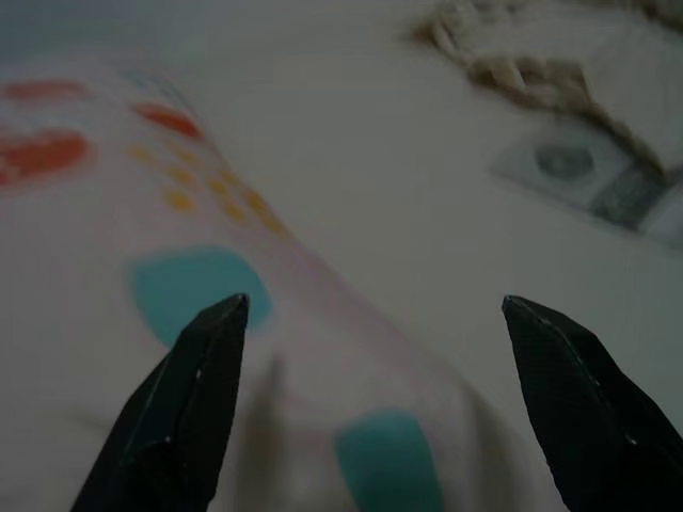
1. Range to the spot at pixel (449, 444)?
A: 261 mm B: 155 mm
B
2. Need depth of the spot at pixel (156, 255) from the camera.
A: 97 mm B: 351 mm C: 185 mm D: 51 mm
C
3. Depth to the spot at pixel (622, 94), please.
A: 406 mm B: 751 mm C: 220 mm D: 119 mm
A
